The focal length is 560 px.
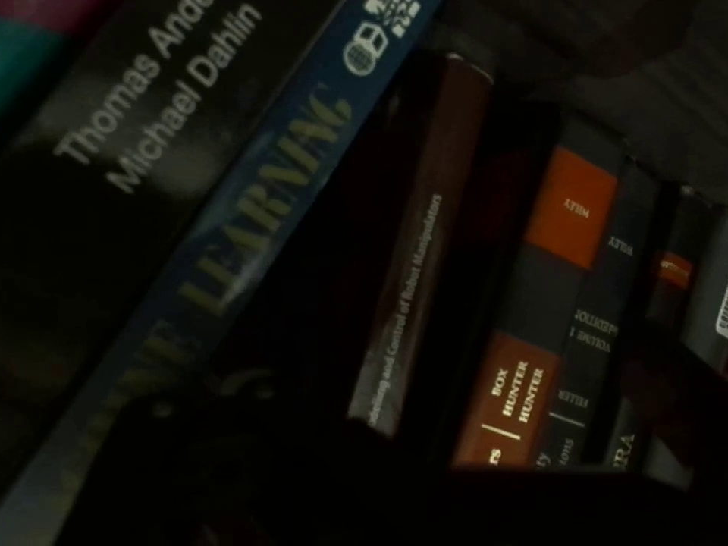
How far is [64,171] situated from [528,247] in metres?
0.14

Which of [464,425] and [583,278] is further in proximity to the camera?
[583,278]

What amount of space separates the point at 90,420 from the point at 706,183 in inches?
8.96

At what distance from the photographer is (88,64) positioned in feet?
0.34

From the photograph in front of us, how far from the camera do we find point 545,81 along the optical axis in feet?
0.62

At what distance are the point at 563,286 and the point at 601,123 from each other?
0.06 m

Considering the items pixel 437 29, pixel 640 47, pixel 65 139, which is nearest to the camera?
pixel 65 139

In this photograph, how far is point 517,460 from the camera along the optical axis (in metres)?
0.19

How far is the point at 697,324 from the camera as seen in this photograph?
22.2 cm

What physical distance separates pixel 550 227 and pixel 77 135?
0.15m

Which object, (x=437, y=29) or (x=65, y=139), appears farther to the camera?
(x=437, y=29)

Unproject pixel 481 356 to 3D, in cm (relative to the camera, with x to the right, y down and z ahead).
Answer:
(3.8, 2.7, 18.1)

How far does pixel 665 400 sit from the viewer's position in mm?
137

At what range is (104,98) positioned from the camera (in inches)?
4.19

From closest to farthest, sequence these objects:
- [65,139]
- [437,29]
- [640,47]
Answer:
[65,139]
[640,47]
[437,29]

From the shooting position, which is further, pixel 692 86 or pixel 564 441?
pixel 564 441

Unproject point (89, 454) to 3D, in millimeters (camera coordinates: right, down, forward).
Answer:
(-56, 37, 113)

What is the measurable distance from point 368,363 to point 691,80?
0.13 meters

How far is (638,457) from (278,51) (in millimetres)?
194

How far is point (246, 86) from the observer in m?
0.12

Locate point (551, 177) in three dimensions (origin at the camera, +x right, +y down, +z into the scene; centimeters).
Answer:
(6.5, -3.3, 19.2)

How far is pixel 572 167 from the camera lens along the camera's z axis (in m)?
0.20

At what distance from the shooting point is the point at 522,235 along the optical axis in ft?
0.62
